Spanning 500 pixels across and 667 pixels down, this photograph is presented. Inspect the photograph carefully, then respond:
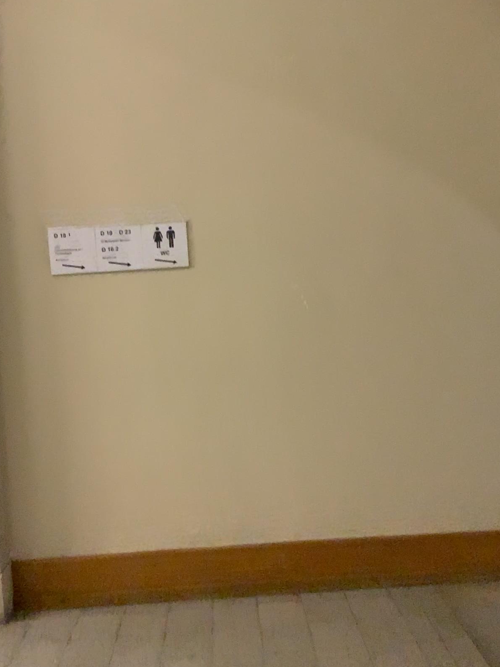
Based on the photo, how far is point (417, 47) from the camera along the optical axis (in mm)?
3001

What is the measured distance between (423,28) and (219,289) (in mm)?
1500

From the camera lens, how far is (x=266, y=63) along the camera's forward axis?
298 centimetres

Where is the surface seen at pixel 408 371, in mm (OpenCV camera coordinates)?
(732, 175, 3117)

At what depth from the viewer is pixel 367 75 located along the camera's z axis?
3.00 metres

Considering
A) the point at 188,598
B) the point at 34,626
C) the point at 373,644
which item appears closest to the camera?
the point at 373,644

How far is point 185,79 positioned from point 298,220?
82 centimetres

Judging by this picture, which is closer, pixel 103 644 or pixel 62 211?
pixel 103 644

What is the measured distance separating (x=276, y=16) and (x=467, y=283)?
150 cm

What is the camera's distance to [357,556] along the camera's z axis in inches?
123

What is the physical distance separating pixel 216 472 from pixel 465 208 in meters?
1.67

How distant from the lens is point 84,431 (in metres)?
3.08

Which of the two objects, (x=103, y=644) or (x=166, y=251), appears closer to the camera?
(x=103, y=644)

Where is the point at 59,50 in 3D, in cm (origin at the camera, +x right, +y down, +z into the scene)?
(-86, -127, 294)

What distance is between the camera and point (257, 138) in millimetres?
3008

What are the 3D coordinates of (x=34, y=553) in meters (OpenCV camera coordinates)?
(-1.01, 1.03, 3.13)

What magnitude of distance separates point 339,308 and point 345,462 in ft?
2.36

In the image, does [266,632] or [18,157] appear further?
[18,157]

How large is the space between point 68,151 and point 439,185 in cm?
170

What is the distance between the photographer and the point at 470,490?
10.4ft

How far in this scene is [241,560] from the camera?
313 cm

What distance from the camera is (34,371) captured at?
3053 mm

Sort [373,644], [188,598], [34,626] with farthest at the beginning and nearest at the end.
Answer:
[188,598]
[34,626]
[373,644]
